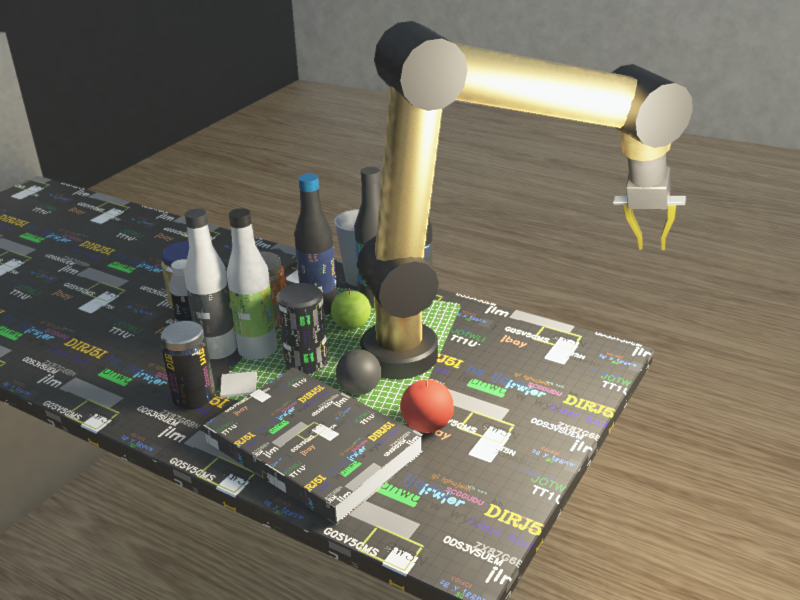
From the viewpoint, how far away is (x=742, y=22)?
12.855 ft

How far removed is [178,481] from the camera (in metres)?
1.13

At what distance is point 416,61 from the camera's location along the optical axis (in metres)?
1.04

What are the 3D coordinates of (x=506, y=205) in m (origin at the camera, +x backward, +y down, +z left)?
(-3.635, -0.394, -0.444)

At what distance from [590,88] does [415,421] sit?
1.605 ft

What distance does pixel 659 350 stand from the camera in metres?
2.71

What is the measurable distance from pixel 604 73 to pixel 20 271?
1076 millimetres

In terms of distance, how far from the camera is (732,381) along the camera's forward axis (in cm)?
256.9

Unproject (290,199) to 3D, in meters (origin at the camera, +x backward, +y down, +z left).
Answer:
(-3.742, -0.432, 0.471)

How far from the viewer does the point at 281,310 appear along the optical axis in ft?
4.05

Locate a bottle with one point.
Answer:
[208, 288]

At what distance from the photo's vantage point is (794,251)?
3.23 meters

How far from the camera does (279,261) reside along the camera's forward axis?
135.8 cm

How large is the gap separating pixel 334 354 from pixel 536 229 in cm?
223.8

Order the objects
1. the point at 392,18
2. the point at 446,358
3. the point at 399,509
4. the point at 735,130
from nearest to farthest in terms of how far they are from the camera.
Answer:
1. the point at 399,509
2. the point at 446,358
3. the point at 735,130
4. the point at 392,18

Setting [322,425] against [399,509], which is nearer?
[399,509]

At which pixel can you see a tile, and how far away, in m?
(238, 384), 1.261 m

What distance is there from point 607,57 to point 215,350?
3470mm
